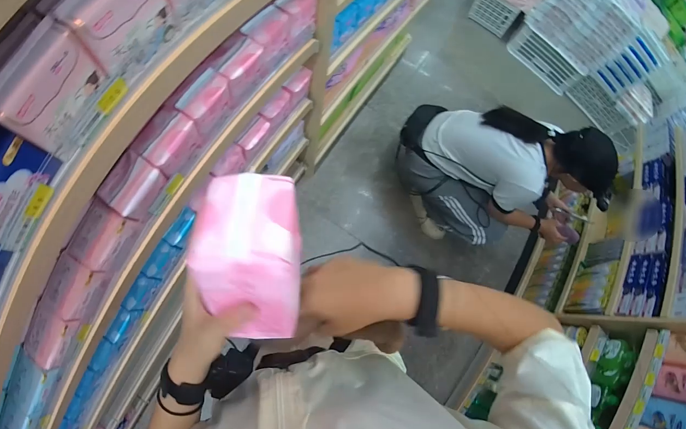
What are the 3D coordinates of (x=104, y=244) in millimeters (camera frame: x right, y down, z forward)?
(-349, 32, 402)

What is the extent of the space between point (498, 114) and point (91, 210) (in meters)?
1.23

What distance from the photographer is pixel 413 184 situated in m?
1.42

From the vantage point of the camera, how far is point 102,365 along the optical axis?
559 mm

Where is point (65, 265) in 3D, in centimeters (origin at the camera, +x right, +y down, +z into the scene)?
(-42.4, 6.0, 38.1)

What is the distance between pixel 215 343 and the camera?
0.824 feet

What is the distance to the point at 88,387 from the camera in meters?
0.53

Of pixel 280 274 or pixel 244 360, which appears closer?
pixel 280 274

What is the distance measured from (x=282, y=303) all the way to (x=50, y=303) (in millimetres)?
437

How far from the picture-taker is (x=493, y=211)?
1160mm

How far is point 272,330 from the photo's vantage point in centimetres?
25.3

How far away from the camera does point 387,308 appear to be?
1.010ft

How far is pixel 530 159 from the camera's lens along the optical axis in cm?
94.2

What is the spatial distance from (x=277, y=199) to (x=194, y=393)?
22.7cm

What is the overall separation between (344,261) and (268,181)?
0.472 ft

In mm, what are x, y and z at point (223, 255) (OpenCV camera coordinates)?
(-72, 24, 193)

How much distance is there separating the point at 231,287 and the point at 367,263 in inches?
6.48

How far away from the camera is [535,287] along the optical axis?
4.410 ft

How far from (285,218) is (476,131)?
1051 mm
